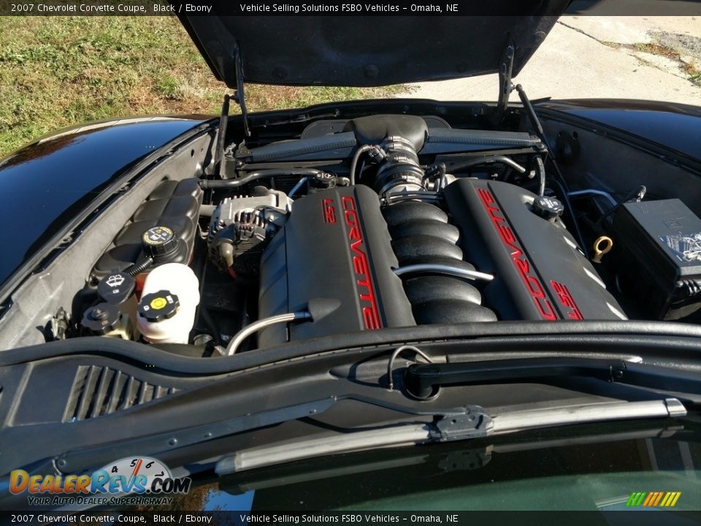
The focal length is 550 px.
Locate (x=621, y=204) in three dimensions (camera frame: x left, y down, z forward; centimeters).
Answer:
(-83, -18, 170)

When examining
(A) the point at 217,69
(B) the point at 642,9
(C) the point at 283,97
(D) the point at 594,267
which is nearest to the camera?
(D) the point at 594,267

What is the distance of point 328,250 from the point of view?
1.50m

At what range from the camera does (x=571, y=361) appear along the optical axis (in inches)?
42.4

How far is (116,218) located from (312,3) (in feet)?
3.39

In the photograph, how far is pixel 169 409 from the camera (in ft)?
3.44

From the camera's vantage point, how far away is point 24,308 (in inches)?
50.4

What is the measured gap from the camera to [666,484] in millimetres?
1066

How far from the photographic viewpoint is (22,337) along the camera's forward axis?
49.8 inches

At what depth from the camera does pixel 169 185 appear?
6.19 ft

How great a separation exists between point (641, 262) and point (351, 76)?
137 centimetres

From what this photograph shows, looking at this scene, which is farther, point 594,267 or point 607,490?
point 594,267

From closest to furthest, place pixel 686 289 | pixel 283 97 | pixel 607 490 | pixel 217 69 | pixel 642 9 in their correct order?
pixel 607 490 → pixel 686 289 → pixel 217 69 → pixel 283 97 → pixel 642 9

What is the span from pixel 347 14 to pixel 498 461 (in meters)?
1.68

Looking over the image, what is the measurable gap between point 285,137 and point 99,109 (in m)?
3.03

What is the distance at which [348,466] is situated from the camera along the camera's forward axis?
1037 mm

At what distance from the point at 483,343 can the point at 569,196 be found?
118 cm

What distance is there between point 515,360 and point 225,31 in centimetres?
164

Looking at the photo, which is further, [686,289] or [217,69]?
[217,69]

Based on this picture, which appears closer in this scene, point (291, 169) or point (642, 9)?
point (291, 169)

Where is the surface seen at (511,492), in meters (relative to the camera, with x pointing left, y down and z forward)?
(-0.30, 0.43, 1.04)

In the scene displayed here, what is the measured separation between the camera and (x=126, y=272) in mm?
1474

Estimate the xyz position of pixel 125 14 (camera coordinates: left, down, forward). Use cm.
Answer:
(257, -283, 632)
